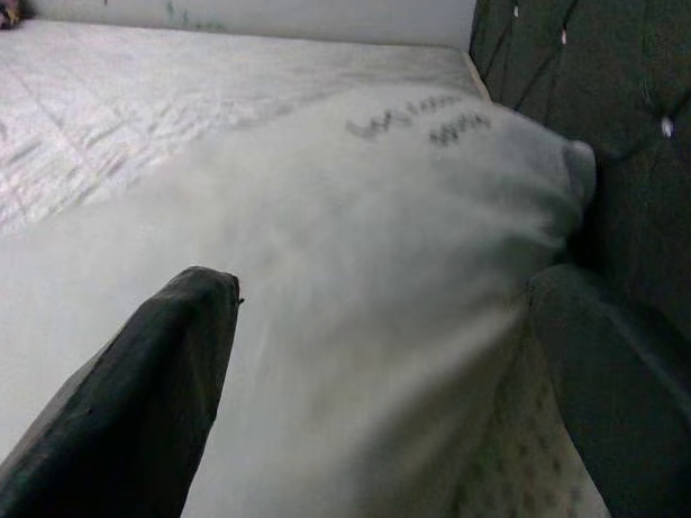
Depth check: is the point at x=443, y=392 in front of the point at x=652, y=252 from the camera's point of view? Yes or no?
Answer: Yes
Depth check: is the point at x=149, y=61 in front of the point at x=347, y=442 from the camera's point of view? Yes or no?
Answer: No
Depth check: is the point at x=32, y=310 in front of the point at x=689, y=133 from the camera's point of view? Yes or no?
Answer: Yes
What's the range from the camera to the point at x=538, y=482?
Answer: About 29.4 centimeters
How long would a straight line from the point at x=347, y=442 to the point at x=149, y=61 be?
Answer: About 107.8 centimeters
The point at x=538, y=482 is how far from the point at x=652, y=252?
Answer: About 19.0 centimeters
